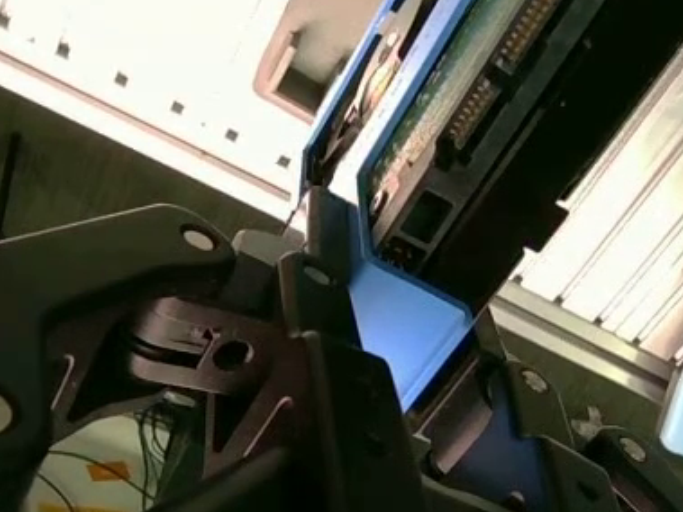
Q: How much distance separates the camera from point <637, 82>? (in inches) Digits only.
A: 5
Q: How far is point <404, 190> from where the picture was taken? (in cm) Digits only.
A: 14
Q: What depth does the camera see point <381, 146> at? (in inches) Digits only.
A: 6
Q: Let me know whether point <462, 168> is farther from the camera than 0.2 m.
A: no
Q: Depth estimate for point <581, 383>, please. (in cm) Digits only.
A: 156
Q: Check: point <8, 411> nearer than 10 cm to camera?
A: yes
